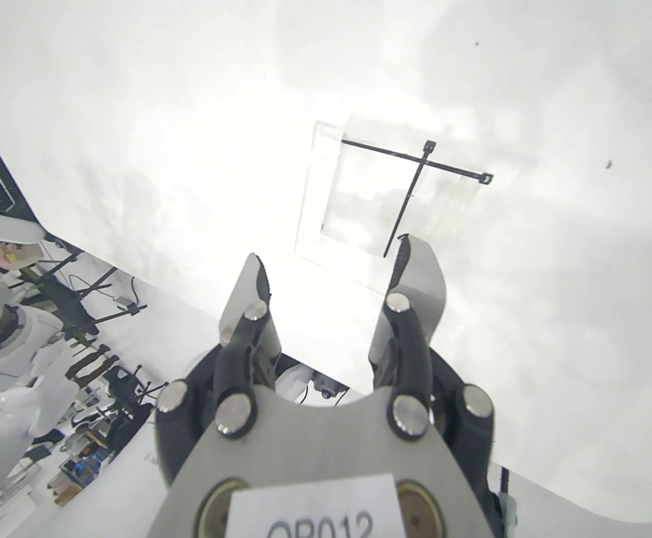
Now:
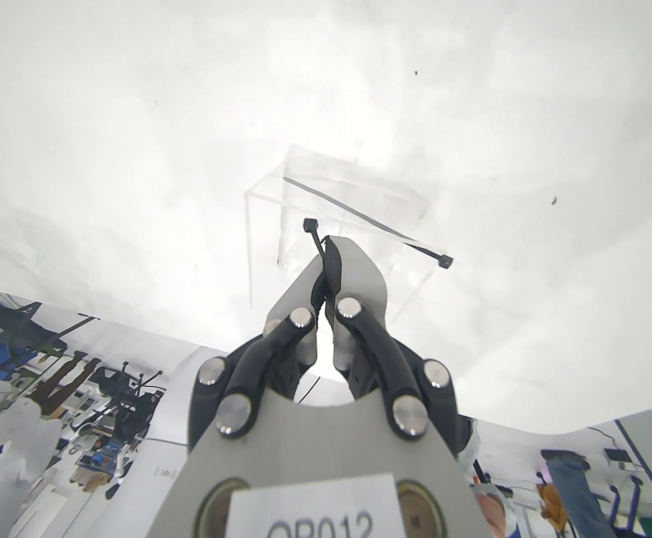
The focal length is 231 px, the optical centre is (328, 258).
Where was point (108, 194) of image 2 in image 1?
[202, 157]
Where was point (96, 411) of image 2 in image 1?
[98, 410]
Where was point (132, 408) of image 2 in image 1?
[130, 416]
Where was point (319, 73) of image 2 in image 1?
[390, 54]
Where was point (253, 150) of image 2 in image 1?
[326, 117]
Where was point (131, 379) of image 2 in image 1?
[139, 385]
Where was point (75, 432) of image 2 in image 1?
[73, 427]
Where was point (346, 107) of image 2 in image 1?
[407, 81]
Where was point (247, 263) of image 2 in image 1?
[294, 228]
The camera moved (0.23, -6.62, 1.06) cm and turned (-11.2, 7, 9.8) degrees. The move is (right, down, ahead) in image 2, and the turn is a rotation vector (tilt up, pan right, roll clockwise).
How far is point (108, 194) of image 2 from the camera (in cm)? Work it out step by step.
In image 1: (202, 157)
Lens distortion: too large to triangulate
Estimated depth ≈ 17.5 cm
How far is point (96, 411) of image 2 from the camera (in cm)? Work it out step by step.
In image 1: (98, 410)
Lens distortion: too large to triangulate
Estimated depth ≈ 337.6 cm
